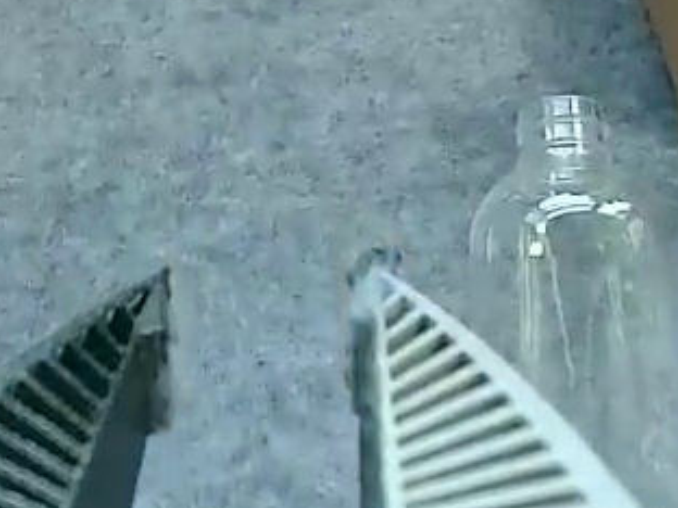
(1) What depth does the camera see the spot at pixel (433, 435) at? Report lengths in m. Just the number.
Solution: 0.102
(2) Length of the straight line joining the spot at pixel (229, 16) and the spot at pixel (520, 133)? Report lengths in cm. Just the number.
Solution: 8.3
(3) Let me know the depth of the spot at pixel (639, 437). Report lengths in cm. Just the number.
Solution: 22.6
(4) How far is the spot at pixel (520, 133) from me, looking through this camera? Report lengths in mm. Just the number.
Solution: 250
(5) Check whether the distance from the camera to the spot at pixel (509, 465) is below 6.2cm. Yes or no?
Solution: No.
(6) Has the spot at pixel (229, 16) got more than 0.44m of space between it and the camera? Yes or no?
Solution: No.
